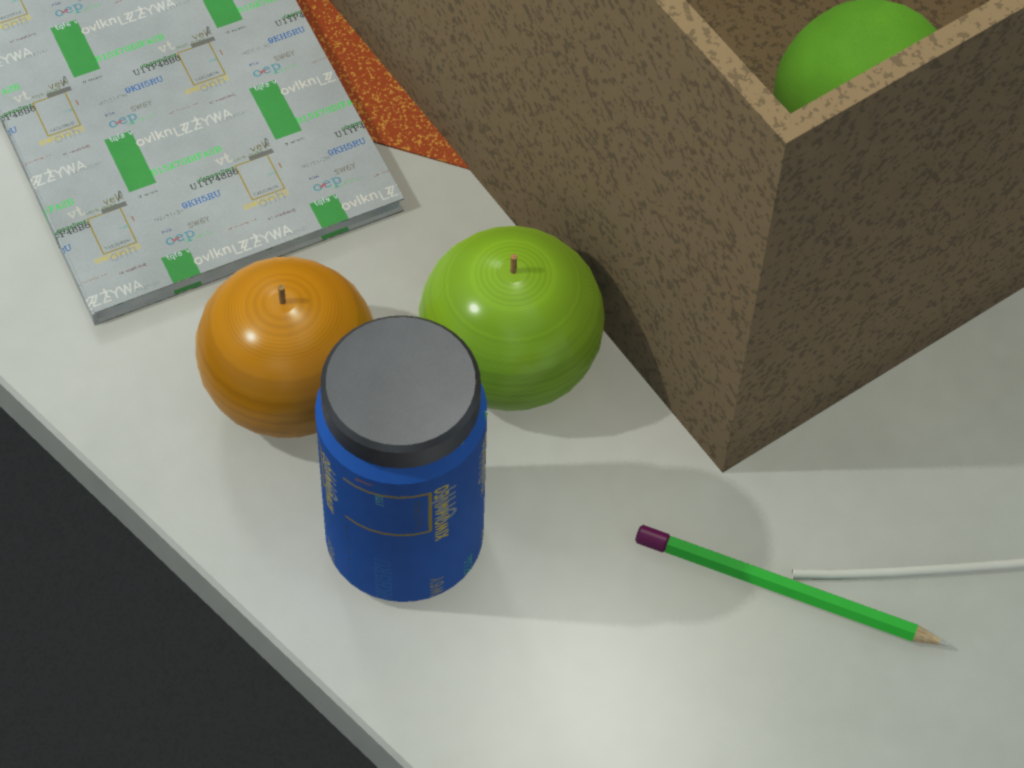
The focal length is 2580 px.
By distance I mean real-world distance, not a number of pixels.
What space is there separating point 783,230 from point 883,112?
5.4 centimetres

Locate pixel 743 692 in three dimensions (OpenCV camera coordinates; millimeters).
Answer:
(88, 117, 977)

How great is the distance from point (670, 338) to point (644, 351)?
31 mm

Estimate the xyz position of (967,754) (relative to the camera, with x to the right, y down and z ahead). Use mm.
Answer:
(171, 139, 966)

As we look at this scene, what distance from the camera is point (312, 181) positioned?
3.552ft

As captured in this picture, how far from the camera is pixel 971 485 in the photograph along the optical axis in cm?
102.6

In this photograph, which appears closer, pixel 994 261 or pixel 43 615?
pixel 994 261

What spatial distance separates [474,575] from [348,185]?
0.186m

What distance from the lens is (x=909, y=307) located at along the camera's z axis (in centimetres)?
101.3

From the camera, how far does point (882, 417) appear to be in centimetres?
104.1

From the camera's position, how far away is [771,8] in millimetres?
1145

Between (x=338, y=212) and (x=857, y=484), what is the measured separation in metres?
0.243

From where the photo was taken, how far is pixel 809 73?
1047 mm

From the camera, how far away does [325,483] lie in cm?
94.3

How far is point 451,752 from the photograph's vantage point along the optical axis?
3.154 feet

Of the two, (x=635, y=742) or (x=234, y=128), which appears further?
(x=234, y=128)

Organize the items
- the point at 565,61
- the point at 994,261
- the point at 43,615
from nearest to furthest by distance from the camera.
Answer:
the point at 565,61 < the point at 994,261 < the point at 43,615
